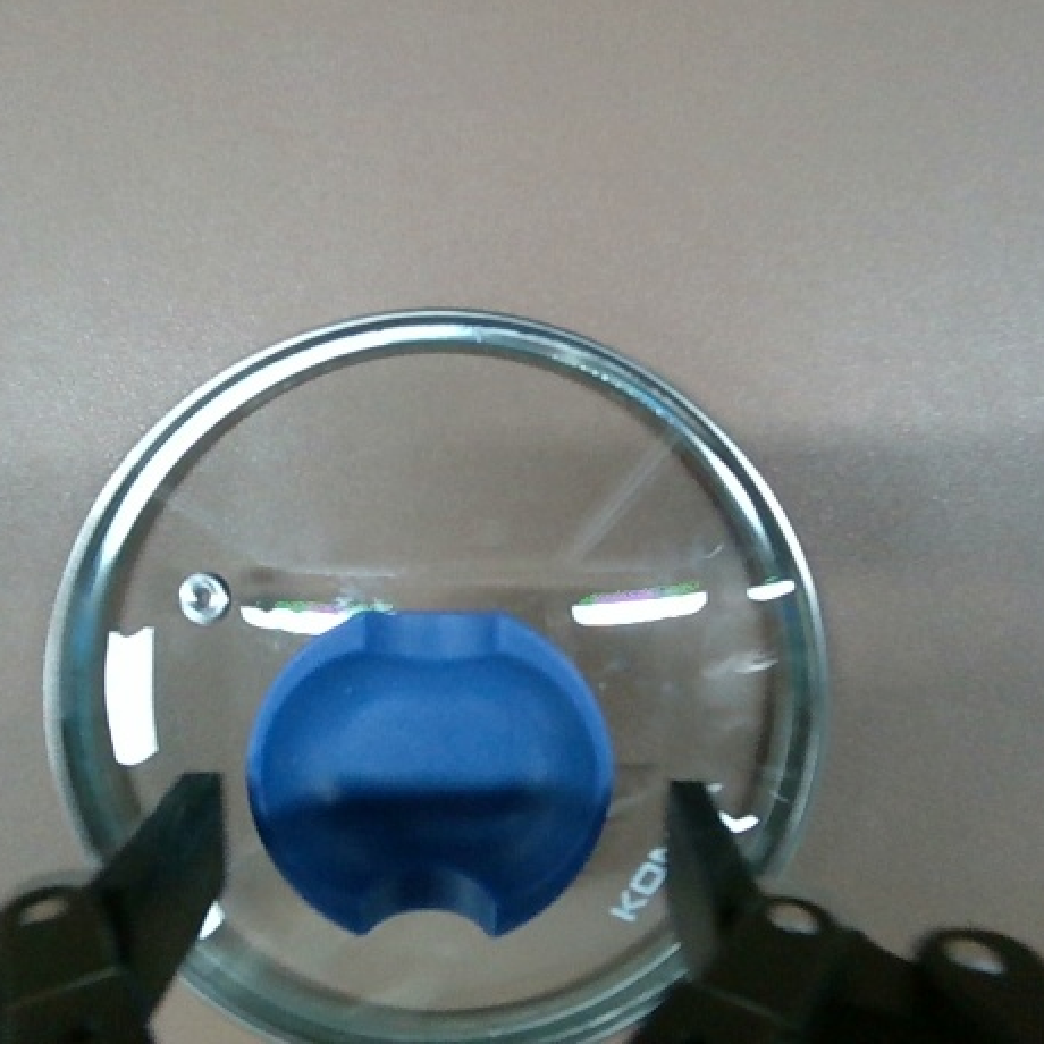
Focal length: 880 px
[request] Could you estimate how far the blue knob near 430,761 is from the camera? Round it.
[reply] That's 0.15 meters.
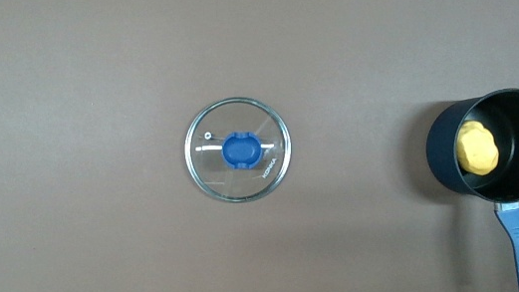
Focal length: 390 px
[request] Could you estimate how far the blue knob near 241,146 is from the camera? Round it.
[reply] That's 0.58 meters.
